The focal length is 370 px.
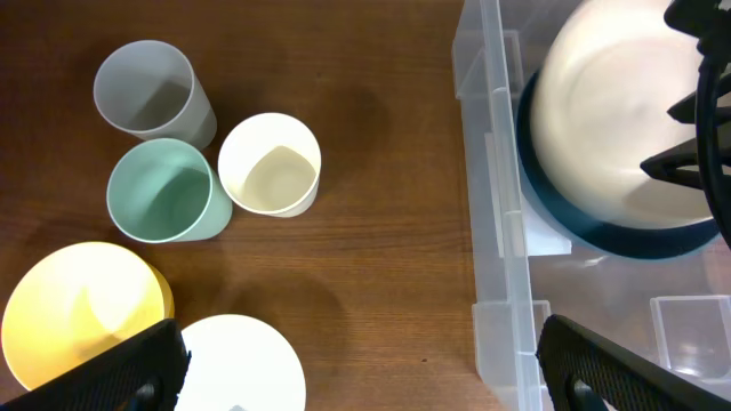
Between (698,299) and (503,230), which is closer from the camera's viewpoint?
(503,230)

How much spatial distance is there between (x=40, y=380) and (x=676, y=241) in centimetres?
52.3

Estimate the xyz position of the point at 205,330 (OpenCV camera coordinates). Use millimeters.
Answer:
(-129, 99, 294)

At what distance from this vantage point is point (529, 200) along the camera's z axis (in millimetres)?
355

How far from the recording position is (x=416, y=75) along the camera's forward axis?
38.8 centimetres

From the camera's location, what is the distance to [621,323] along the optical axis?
0.345 m

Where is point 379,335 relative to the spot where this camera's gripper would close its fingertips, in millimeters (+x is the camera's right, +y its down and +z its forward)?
(12, 82, 241)

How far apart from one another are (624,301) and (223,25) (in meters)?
0.489

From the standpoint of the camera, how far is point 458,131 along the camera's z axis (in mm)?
377

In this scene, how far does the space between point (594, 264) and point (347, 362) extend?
0.252m

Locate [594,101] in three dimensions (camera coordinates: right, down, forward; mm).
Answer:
(196, -91, 317)

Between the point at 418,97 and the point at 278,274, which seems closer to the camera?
the point at 278,274

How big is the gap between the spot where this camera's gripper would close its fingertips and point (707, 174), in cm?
19.5

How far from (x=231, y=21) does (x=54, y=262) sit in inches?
11.10

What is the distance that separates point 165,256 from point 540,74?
0.378m

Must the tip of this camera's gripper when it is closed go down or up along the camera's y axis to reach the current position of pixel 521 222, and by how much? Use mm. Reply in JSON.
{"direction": "up", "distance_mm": 25}

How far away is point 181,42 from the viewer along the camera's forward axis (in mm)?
385

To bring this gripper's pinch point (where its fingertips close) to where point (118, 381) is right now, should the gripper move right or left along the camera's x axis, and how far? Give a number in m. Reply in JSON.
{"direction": "left", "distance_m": 0.047}

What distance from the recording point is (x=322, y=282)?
1.124ft

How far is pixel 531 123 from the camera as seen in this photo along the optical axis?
331 millimetres

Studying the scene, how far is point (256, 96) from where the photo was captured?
376 mm

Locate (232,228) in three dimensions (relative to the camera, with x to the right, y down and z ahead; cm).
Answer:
(-12.7, 2.1, 34.9)

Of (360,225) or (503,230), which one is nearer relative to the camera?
(503,230)

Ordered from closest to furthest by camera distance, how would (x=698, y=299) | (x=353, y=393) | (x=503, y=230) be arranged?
(x=503, y=230), (x=353, y=393), (x=698, y=299)

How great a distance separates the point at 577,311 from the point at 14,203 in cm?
53.9

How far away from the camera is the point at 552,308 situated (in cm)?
34.5

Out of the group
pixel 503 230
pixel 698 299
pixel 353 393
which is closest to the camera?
pixel 503 230
